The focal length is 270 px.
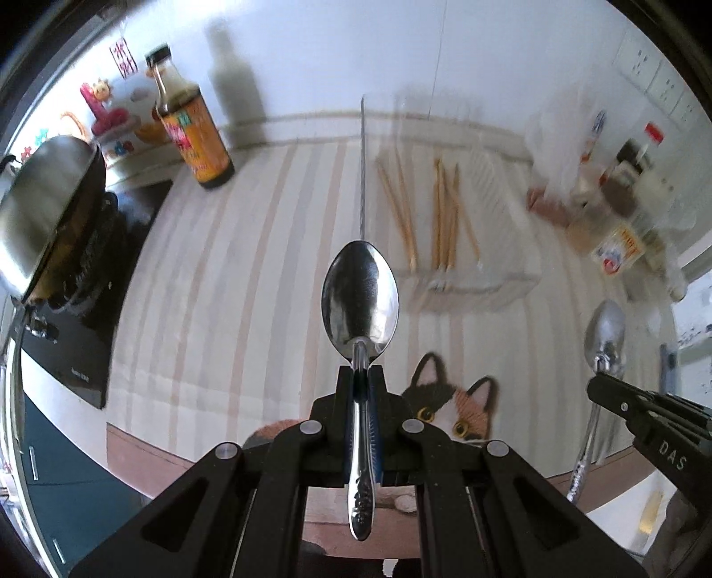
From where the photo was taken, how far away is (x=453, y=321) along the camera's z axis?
10.77 inches

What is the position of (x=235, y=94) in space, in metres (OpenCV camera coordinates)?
(-0.187, -0.316, 0.296)

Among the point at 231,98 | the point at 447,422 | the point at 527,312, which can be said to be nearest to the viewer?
the point at 447,422

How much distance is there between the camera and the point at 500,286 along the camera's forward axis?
193mm

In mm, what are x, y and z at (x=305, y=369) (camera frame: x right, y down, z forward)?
(-52, 67, 260)

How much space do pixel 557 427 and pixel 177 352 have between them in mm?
448

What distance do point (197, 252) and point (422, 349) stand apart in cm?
30.2

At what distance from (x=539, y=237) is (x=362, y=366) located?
0.333m

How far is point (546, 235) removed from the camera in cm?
31.0

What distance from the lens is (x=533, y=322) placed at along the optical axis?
27.0 centimetres

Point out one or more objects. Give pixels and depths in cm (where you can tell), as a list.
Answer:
- steel spoon [361,298]: 12.1 cm
- brown sauce bottle [192,129]: 24.6 cm
- clear plastic utensil box [450,267]
- steel pot [40,214]

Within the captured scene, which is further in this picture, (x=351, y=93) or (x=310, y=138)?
(x=310, y=138)

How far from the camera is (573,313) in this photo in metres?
0.271

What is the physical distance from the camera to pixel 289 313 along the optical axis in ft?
0.921

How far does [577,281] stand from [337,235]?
13.05 inches

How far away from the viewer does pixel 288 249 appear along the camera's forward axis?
30.8 centimetres

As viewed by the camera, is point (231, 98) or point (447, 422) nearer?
point (447, 422)

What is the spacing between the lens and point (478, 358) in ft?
0.851
